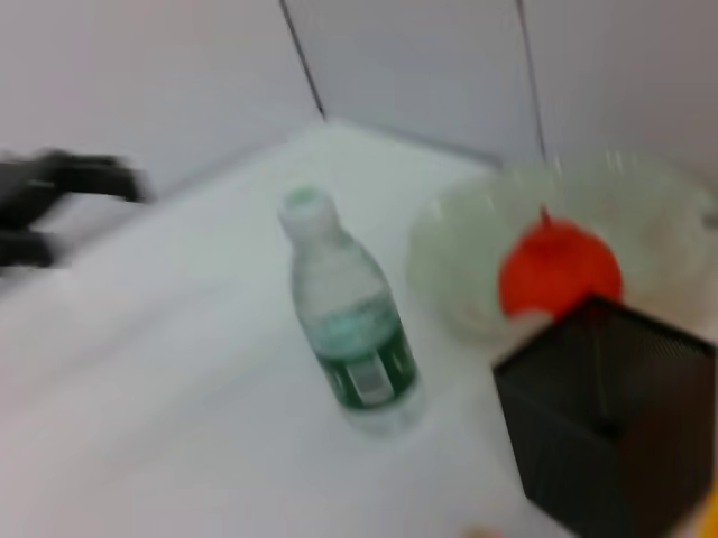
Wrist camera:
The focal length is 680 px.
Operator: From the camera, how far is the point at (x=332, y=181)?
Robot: Estimated at 792 millimetres.
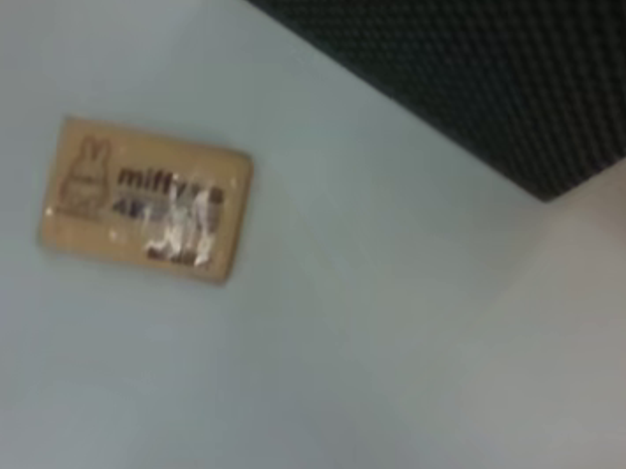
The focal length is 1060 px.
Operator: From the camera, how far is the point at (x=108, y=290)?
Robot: Estimated at 184 millimetres.
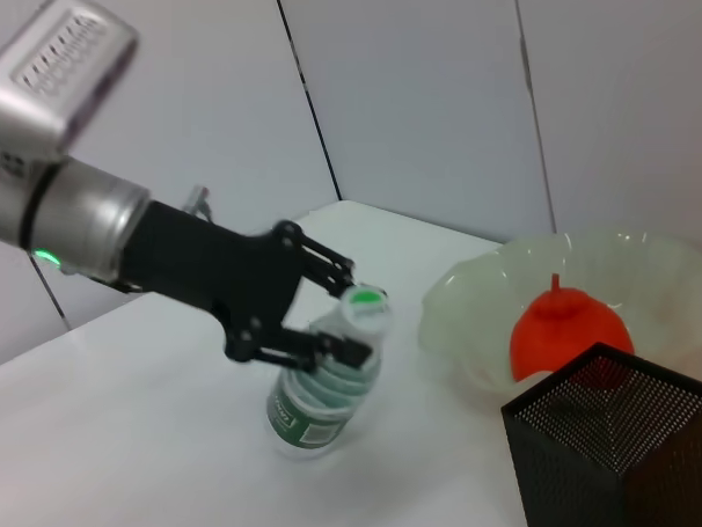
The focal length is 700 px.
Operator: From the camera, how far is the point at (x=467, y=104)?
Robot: Estimated at 703 millimetres.
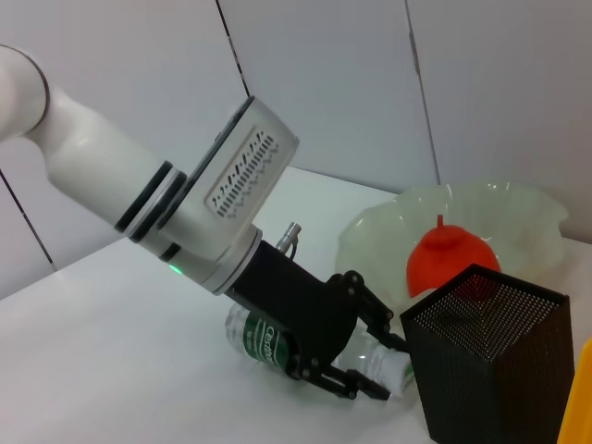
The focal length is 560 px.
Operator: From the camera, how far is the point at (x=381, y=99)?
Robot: Estimated at 709 millimetres.
